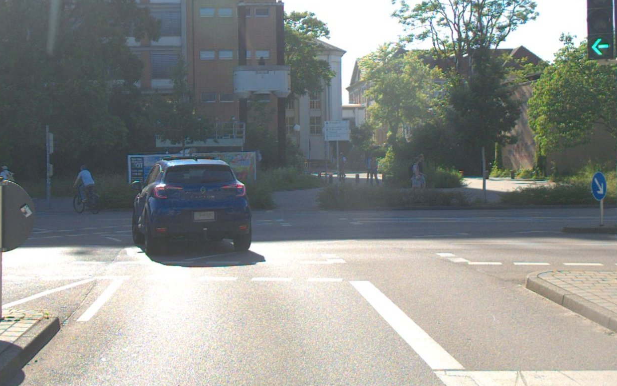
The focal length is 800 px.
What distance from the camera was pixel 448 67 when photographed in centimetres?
6491

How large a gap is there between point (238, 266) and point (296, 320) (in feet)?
13.0

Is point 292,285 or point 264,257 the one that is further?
point 264,257

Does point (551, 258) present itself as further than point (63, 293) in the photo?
Yes

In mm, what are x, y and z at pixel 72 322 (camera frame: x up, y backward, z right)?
(-1165, -7511, -2213)

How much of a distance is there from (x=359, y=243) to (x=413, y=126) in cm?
5929

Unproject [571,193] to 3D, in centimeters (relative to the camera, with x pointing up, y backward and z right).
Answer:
(1, -3127, 1001)

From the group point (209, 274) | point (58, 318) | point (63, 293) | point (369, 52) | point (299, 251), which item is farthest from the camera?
point (369, 52)

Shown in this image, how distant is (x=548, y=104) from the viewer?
130 ft

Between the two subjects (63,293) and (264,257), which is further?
(264,257)

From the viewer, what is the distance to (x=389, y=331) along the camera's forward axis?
722cm

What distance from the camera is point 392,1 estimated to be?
61589 mm

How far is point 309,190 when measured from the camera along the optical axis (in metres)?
40.7

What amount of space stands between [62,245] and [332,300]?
8714mm

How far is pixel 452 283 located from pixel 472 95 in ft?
73.3

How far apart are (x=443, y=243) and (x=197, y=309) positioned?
7.47m

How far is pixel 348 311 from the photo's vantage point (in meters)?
8.01

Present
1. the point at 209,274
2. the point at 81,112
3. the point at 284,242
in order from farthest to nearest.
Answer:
the point at 81,112
the point at 284,242
the point at 209,274

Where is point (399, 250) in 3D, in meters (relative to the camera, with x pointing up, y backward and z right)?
(-0.89, -13.34, 1.48)

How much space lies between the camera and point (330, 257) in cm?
1250

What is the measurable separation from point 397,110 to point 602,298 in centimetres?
6140

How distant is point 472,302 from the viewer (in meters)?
8.54

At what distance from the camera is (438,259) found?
11967 mm
